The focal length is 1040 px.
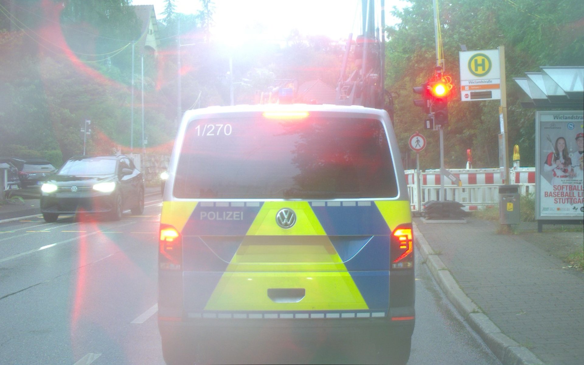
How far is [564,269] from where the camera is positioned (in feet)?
44.1

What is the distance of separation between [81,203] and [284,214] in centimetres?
1867

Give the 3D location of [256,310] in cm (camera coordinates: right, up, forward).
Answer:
(-22, -87, 697)

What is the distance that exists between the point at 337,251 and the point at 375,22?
52.1m

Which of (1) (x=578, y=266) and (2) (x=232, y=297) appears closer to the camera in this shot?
(2) (x=232, y=297)

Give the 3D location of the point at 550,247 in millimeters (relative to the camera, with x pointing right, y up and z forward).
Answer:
(4089, -1069, 16397)

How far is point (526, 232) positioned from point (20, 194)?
1879 centimetres

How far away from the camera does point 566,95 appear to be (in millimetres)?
15832

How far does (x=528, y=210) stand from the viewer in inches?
881

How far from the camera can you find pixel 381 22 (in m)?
57.9

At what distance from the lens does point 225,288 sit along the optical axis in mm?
6991

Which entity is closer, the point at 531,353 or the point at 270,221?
the point at 270,221

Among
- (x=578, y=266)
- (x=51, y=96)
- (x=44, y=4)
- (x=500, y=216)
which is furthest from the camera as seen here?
(x=44, y=4)

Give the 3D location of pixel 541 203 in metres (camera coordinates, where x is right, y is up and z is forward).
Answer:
(5.43, -0.54, 22.49)

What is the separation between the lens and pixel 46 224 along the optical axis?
23.5 metres

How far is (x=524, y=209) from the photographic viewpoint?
18.8m

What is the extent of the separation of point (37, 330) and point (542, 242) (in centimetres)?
1009

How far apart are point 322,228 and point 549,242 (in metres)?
10.9

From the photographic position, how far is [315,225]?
6998mm

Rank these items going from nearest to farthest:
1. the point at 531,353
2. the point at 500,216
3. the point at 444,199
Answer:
the point at 531,353, the point at 500,216, the point at 444,199

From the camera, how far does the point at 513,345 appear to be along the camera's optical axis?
829cm

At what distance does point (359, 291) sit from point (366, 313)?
154mm

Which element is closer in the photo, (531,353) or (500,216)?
(531,353)
